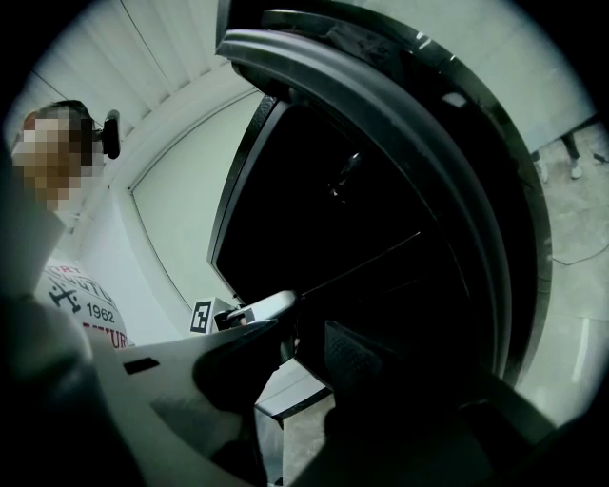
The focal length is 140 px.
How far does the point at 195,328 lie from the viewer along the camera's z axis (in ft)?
0.573

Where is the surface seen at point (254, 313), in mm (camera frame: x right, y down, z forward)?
(-68, 93, 176)

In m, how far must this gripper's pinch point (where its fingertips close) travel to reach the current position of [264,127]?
0.158

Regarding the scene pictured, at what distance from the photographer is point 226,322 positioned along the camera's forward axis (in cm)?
17.8

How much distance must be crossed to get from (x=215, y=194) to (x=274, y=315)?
1.113 m

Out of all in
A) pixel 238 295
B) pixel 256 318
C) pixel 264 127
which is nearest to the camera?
pixel 264 127

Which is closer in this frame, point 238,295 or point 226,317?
point 226,317

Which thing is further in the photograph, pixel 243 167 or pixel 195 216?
pixel 195 216

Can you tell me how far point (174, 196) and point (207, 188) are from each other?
335mm

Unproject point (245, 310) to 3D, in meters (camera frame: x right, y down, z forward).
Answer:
(-0.084, 0.093, 0.182)

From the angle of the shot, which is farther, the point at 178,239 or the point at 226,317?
the point at 178,239

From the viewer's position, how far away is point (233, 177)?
0.478 ft

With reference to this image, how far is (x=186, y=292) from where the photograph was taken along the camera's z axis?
87.5 centimetres

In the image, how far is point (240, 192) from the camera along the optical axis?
5.95 inches

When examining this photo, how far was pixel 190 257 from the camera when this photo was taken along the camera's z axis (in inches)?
35.37

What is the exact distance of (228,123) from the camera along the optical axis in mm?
1005

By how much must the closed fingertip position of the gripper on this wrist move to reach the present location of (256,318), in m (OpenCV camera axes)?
(-0.057, 0.044, 0.065)

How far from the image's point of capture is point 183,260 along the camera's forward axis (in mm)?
891

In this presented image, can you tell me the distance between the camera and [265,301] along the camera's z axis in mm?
182

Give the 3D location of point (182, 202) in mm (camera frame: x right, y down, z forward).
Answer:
(-984, -340, 919)

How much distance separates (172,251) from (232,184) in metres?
1.207

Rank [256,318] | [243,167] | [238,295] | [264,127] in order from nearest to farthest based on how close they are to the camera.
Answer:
1. [264,127]
2. [243,167]
3. [256,318]
4. [238,295]

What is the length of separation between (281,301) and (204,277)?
101.6cm

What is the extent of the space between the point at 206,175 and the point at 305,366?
133.5 centimetres

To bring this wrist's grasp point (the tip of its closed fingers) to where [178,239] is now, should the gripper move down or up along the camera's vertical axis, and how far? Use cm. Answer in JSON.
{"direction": "up", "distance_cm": 9.3}

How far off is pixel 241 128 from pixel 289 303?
1492 millimetres
